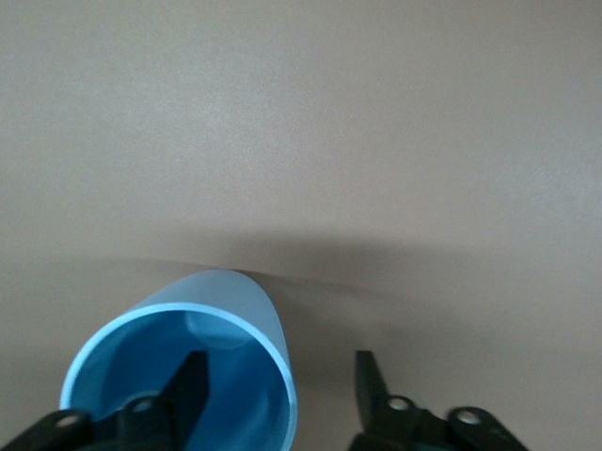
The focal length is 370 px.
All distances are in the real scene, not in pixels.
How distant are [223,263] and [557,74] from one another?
0.817 ft

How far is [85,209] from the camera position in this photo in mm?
223

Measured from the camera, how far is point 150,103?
0.219 m

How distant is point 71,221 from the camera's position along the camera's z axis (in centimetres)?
22.4

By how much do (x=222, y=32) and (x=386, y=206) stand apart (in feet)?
0.482

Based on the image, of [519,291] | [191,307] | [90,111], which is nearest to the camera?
[191,307]

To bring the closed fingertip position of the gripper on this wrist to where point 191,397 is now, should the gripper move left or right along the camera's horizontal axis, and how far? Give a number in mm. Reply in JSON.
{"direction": "left", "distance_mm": 32}

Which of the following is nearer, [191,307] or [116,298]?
[191,307]

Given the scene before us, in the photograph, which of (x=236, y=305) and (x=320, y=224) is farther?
(x=320, y=224)

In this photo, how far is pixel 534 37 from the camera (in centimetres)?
23.1

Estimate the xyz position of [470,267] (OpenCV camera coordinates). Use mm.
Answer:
(114, 26, 248)

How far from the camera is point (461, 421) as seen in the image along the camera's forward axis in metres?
0.101

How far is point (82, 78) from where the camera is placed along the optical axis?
214 millimetres

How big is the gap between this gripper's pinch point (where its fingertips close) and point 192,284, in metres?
0.055

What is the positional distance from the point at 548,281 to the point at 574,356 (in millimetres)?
61

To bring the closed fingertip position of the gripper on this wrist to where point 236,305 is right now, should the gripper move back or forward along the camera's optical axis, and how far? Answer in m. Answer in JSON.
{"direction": "back", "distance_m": 0.019}

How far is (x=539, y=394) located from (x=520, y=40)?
0.245 m

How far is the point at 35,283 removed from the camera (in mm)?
226

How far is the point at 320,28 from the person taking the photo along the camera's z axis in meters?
0.221

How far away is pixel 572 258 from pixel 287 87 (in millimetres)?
227

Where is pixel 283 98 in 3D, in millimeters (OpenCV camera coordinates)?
(-13, -81, 225)

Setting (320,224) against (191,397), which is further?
(320,224)

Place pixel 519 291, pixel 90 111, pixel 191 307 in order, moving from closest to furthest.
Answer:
1. pixel 191 307
2. pixel 90 111
3. pixel 519 291

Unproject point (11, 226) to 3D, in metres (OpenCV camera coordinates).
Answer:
(-0.179, -0.002, 0.221)

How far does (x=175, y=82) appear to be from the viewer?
0.219 metres

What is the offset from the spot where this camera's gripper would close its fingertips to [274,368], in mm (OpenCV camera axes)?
(-5, 9, 21)

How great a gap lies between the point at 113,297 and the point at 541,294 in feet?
0.949
